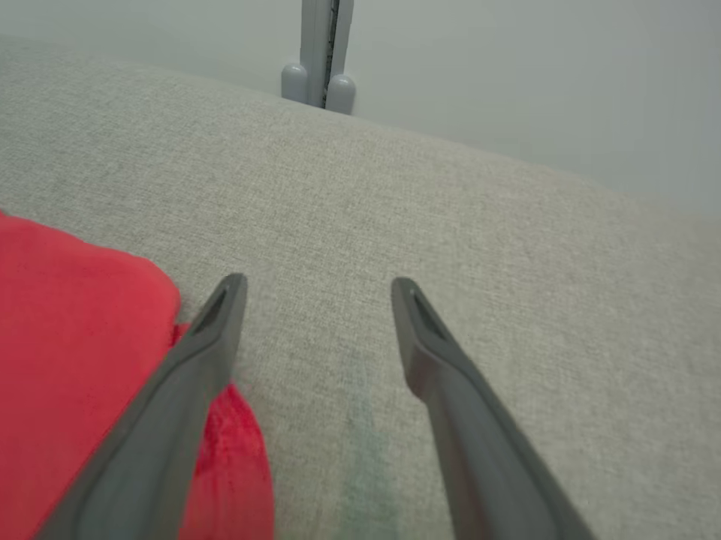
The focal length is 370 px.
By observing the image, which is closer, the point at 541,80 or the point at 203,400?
the point at 203,400

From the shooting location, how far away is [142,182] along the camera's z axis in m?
0.178

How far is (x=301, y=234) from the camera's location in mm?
179

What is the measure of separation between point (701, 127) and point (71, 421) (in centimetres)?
64.1

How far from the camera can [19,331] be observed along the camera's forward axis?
120 millimetres

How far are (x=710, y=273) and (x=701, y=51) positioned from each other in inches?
12.47

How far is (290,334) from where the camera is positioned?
14.8cm

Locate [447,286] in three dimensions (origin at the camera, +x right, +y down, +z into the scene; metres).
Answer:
(0.041, 0.008, 0.179)

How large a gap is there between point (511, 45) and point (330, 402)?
463 millimetres

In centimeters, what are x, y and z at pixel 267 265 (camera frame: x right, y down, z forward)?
(-4.3, -0.2, 16.4)

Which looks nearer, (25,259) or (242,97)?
(25,259)

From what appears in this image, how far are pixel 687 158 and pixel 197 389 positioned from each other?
62.9cm

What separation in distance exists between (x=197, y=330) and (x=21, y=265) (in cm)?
11.2

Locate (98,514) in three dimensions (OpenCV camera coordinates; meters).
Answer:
(-0.036, 0.034, 0.046)

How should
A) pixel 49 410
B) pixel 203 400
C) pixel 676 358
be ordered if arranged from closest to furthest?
pixel 203 400 < pixel 49 410 < pixel 676 358

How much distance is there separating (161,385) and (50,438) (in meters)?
0.080

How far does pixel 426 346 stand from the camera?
85 millimetres

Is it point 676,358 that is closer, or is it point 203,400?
point 203,400

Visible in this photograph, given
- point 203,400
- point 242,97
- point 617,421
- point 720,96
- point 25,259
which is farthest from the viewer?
point 720,96

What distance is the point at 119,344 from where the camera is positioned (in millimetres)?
123

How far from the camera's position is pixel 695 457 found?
0.515 ft

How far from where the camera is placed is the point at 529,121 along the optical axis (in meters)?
0.496

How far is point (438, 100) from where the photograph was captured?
0.501 meters
